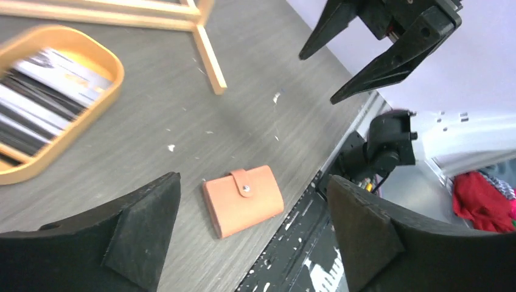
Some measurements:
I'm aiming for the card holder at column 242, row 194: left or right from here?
left
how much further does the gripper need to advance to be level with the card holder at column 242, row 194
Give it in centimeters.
about 9.7 centimeters
